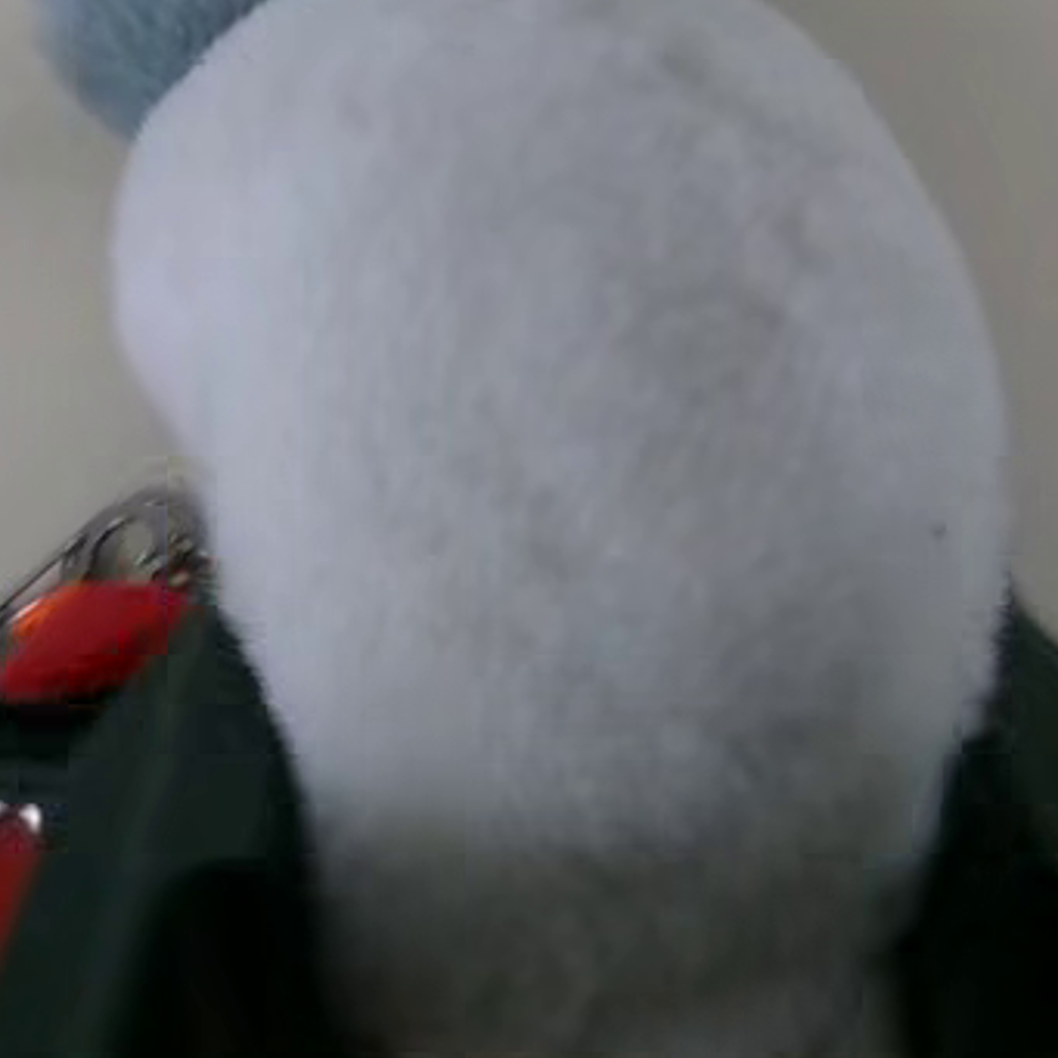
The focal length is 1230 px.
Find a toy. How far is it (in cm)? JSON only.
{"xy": [560, 342], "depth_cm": 5.9}
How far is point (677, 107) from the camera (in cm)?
6.4
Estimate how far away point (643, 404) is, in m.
0.06
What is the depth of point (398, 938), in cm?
6.2
